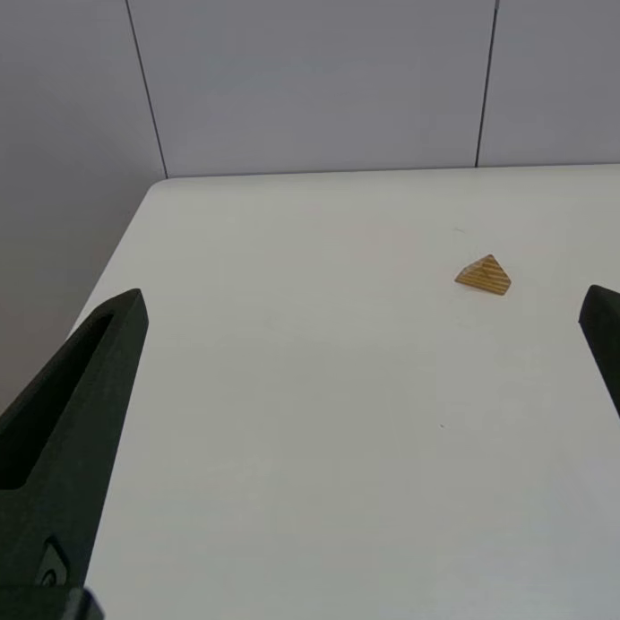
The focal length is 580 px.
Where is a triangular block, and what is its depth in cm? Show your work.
Pixel: (483, 274)
Opposite edges: (467, 266), (510, 279)
Apparent size = √((510 − 467)² + (279 − 266)²) = 45 px
Actual size ≈ 4.1 cm
Depth = focal length × actual size ÷ apparent size = 580 × 4.1 ÷ 45 = 52.8 cm
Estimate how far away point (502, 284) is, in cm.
53.4
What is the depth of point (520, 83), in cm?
66.0
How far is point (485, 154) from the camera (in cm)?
71.6
